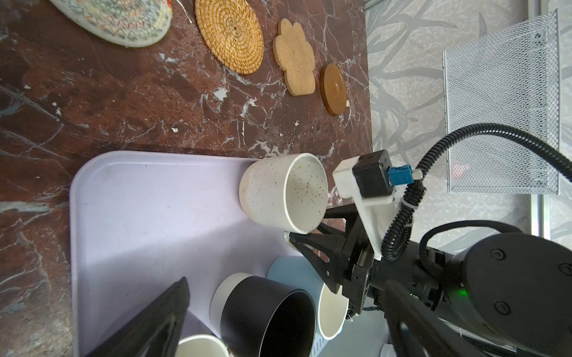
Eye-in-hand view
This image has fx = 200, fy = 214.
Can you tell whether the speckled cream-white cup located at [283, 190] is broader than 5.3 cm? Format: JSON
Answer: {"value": true}
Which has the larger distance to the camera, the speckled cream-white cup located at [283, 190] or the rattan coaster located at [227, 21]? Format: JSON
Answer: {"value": "rattan coaster"}
